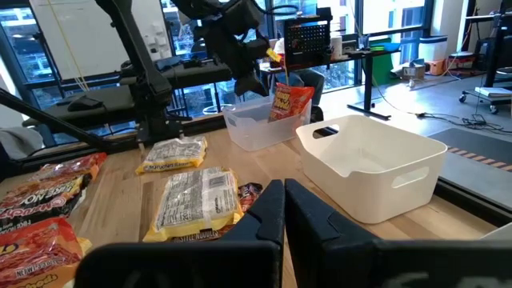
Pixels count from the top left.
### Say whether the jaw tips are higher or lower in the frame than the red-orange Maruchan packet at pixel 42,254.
In the frame, the jaw tips appear higher than the red-orange Maruchan packet at pixel 42,254.

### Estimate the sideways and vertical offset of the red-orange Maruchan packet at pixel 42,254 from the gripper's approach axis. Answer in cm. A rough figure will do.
You'd move 23 centimetres left and 14 centimetres down.

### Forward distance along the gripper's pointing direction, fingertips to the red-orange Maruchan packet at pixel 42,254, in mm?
About 106 millimetres, forward only.

